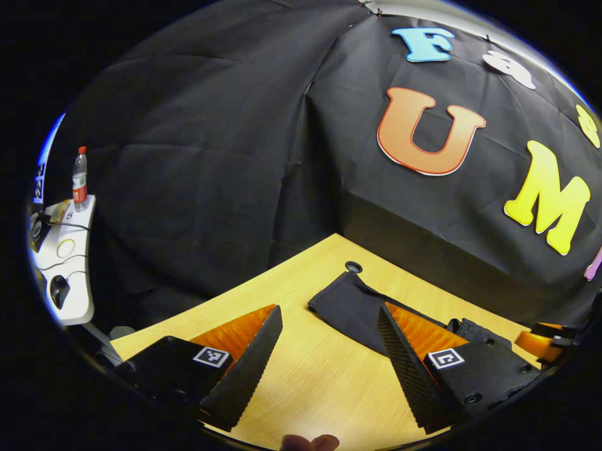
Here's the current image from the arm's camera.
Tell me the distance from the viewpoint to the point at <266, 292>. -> around 37.5 cm
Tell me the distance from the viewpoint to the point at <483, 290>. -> around 41.0 cm
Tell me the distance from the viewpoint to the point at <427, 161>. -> around 45.4 cm
